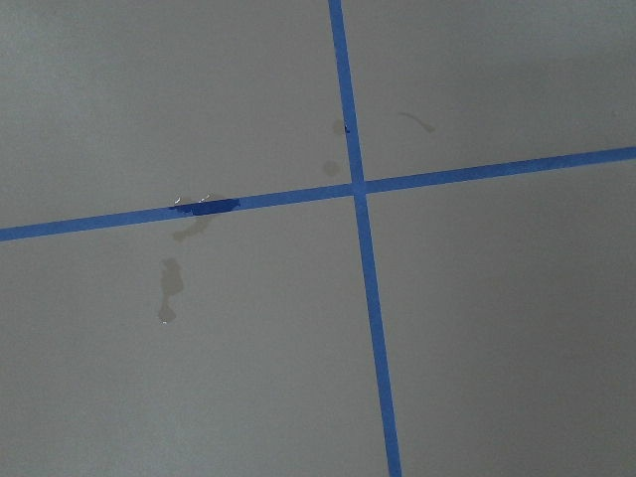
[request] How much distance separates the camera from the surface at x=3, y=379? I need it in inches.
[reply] 15.0 inches or so.
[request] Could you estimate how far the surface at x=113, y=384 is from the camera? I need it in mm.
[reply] Close to 377 millimetres.
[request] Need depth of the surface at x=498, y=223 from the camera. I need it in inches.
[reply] Close to 14.4 inches.
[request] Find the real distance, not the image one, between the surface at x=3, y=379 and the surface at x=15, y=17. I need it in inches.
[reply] Best guess: 11.8 inches.
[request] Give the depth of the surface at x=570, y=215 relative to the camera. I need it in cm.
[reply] Estimated at 36.3 centimetres.
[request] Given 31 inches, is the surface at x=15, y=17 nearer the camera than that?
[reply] yes
